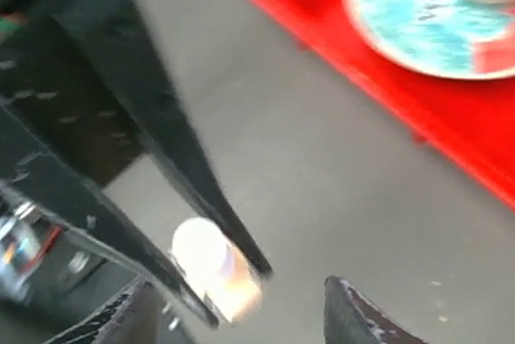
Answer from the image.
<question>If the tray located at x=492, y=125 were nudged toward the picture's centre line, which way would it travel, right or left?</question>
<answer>left</answer>
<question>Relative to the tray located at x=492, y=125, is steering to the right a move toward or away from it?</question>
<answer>toward</answer>
